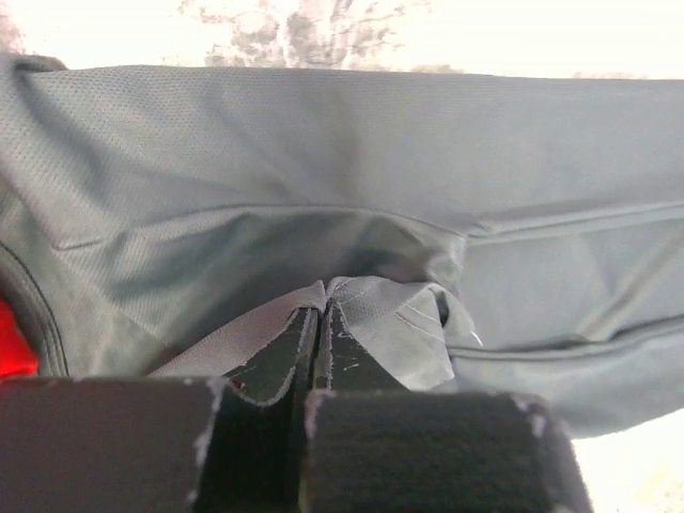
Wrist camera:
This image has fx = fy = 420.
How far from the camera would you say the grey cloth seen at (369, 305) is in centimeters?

18.2

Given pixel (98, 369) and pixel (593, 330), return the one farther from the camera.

pixel (593, 330)

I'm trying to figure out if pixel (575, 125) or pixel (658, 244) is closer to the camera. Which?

pixel (575, 125)

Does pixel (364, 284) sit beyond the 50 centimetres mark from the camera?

no

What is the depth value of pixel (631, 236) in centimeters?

27.0

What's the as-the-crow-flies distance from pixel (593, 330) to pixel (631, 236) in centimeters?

7.0

